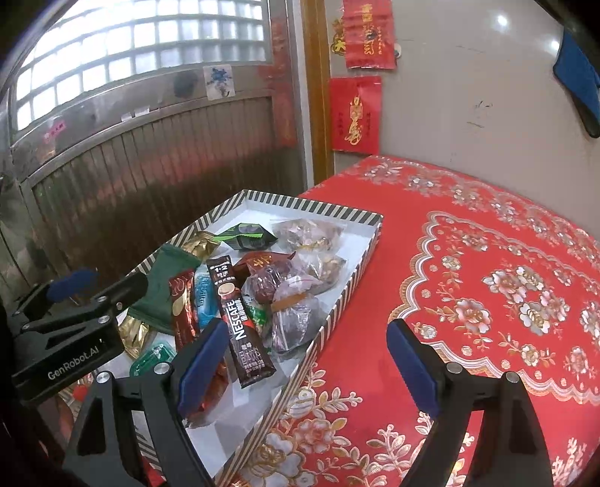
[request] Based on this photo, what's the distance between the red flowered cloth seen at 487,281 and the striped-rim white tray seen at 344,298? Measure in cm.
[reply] 19.3
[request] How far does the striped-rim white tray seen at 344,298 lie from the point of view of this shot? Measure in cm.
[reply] 19.1
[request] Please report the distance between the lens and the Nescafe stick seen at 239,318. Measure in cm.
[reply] 16.8
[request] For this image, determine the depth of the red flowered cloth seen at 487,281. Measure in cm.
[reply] 21.8
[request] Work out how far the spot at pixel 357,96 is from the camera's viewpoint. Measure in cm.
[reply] 57.0
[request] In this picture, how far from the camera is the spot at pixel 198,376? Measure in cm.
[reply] 7.3
